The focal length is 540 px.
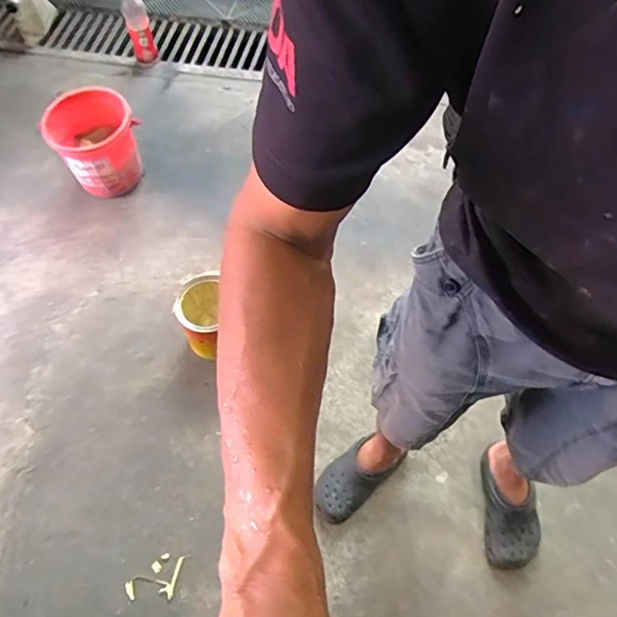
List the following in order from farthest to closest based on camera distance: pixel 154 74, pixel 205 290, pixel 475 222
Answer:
pixel 154 74 → pixel 205 290 → pixel 475 222

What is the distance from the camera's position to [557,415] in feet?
2.49

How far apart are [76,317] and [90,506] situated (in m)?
0.51

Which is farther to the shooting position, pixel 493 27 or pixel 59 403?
pixel 59 403

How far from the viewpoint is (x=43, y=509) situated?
120.3 centimetres

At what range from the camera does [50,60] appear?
2224 millimetres

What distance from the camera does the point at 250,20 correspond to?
2240 millimetres

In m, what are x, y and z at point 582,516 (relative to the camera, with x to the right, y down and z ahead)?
(0.595, 0.454, 1.181)

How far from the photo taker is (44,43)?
2.25m

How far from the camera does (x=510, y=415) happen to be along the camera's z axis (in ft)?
2.94

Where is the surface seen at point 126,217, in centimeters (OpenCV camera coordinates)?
(-55.9, -27.7, 164.9)

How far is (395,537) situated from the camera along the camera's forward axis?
1.21m

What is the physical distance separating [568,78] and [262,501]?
25.6 cm

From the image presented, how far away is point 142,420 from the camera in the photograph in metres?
1.31

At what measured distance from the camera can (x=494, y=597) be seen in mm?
1121

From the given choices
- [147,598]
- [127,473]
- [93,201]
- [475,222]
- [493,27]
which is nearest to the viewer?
[493,27]

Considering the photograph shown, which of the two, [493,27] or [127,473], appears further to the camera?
[127,473]

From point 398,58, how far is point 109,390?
1.26 m

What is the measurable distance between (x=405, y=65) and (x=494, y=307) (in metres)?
0.34

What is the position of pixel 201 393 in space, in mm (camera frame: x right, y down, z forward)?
(-266, 213, 1315)

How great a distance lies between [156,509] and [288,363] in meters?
1.02

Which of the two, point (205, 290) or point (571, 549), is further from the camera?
point (205, 290)

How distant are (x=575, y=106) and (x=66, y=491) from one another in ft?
4.28
